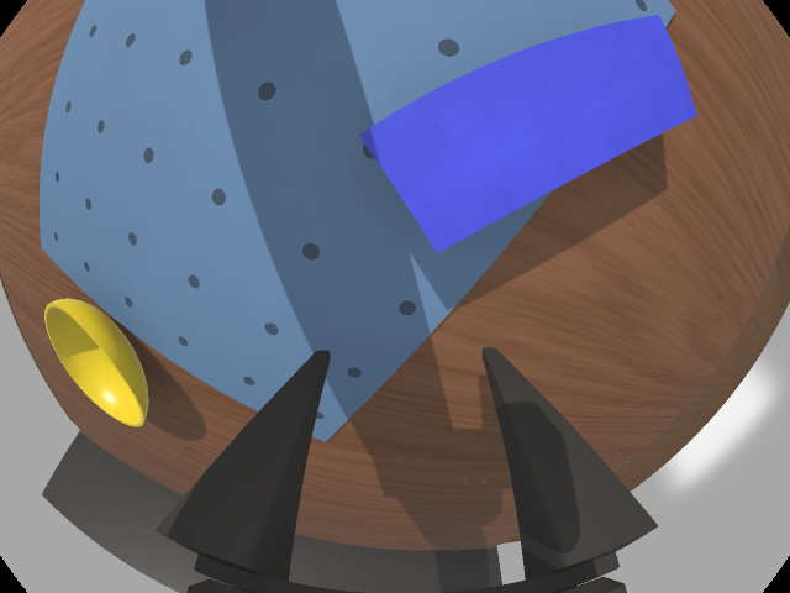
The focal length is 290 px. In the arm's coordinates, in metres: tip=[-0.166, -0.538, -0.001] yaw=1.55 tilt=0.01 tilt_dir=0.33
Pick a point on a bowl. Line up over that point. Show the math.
Bowl: pixel (95, 362)
Where the gripper would land: (405, 318)
Offset right in the picture ≈ -0.306 m
Offset up in the picture ≈ -0.048 m
Picture right, in the arm's axes = (cos(yaw), sin(yaw)) = (cos(1.55), sin(1.55)) = (0.021, 1.000)
Picture up, in the arm's axes = (-sin(yaw), cos(yaw)) = (-1.000, 0.021)
Move = offset right · picture right + offset up · picture up = -0.306 · (0.021, 1.000) + (-0.048) · (-1.000, 0.021) = (0.042, -0.307) m
Target = tip + move = (-0.166, -0.538) + (0.042, -0.307) = (-0.124, -0.845) m
Length of the move = √(0.042² + (-0.307)²) = 0.310 m
Lined up before moving (within 0.02 m)? 0.310 ≥ 0.02, so no
